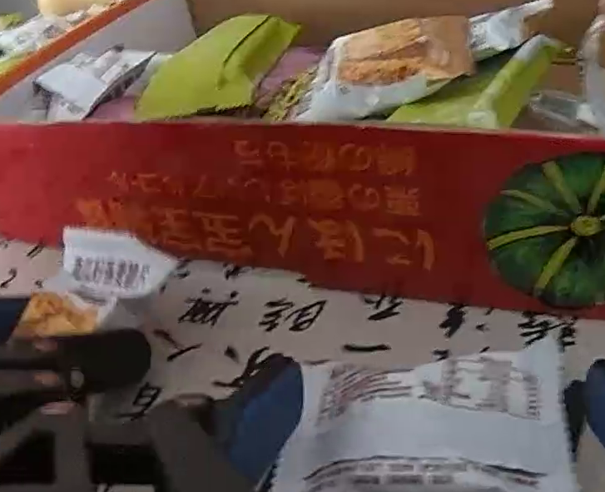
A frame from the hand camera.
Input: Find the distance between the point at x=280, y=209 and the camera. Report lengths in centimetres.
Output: 20.6 cm.
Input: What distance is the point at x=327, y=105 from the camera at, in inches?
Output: 9.2 in.
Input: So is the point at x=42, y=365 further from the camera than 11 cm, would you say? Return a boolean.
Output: True
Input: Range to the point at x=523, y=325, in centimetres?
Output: 19.3 cm.
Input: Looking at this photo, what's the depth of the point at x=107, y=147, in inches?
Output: 8.7 in.
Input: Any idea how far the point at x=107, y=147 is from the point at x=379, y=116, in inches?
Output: 4.1 in.
